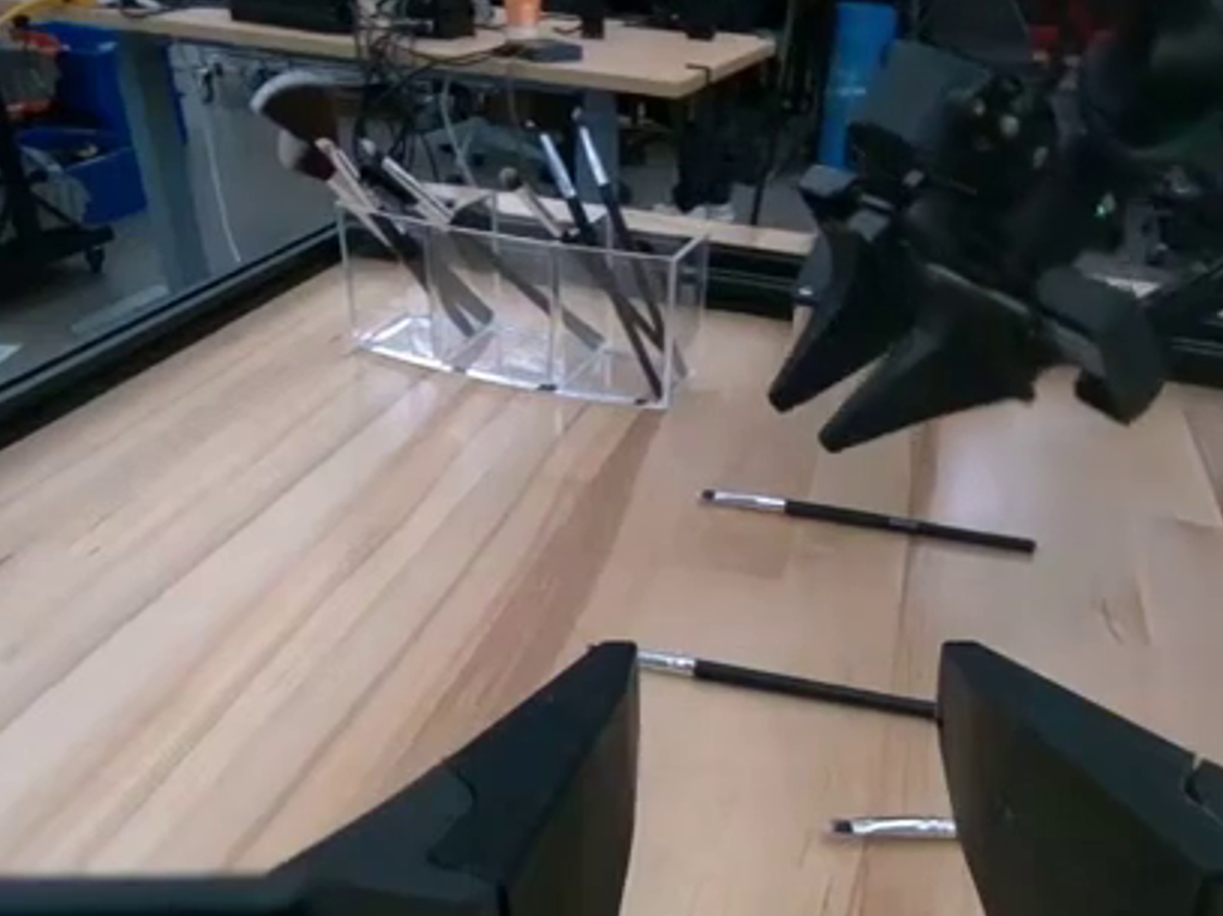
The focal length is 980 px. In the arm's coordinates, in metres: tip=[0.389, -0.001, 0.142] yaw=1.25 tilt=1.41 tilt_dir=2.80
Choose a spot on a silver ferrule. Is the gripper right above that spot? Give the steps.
Silver ferrule: at (674, 668)
Where the gripper would land: below the picture
Offset right in the picture: about -0.009 m
Offset up in the picture: about 0.178 m
Picture right, in the arm's axes = (cos(yaw), sin(yaw)) = (cos(1.25), sin(1.25)) = (0.315, 0.949)
Picture up, in the arm's axes = (-sin(yaw), cos(yaw)) = (-0.949, 0.315)
Move = offset right * picture right + offset up * picture up = -0.009 * (0.315, 0.949) + 0.178 * (-0.949, 0.315) = (-0.172, 0.048) m
Target = tip + move = (0.389, -0.001) + (-0.172, 0.048) = (0.217, 0.047) m
Distance to move = sqrt((-0.172)^2 + 0.048^2) = 0.179 m
Lined up (within 0.02 m)? 0.179 >= 0.02, so no
